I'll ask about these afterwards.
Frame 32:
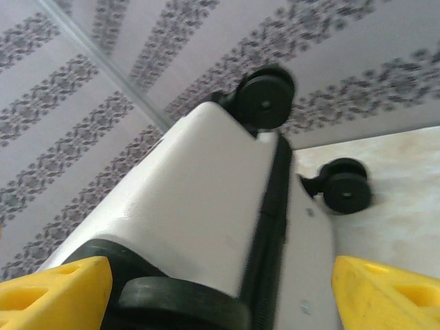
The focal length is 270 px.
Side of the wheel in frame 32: right.
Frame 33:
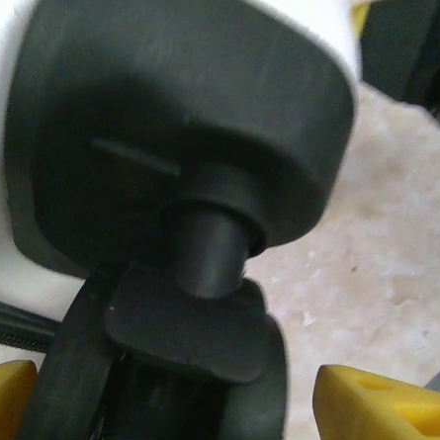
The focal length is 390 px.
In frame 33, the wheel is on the left.
